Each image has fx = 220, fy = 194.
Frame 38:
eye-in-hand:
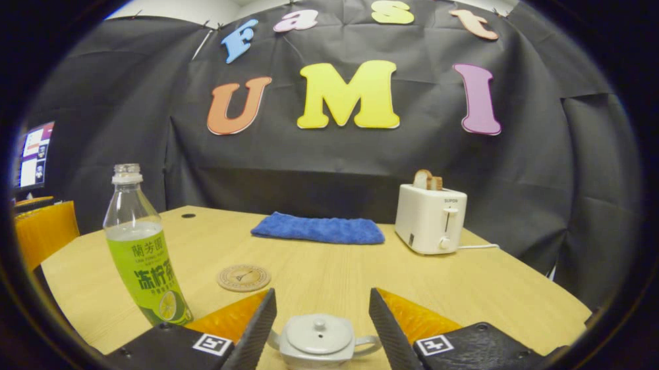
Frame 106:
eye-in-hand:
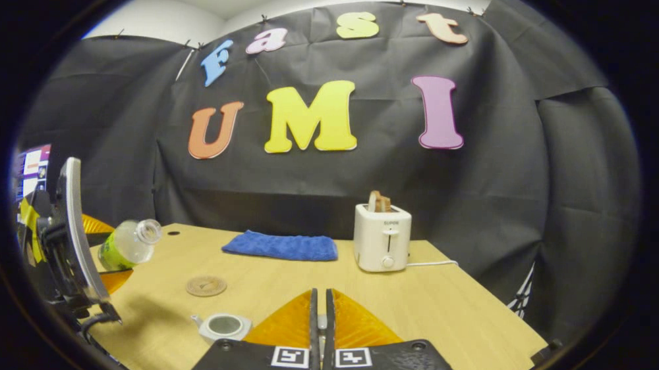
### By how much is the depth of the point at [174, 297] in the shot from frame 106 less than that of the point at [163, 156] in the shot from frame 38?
53.7 centimetres

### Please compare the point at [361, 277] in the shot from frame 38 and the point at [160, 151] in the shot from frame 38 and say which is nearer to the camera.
The point at [361, 277] in the shot from frame 38

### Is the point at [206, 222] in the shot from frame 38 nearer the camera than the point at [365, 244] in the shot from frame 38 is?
No

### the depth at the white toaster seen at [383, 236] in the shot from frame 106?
Approximately 46.8 centimetres

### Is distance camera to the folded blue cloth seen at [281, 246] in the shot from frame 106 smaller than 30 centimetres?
No

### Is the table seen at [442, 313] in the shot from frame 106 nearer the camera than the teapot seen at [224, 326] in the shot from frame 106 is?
No

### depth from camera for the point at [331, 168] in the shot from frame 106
Approximately 74.0 centimetres

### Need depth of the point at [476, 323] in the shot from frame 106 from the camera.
Approximately 20.3 centimetres

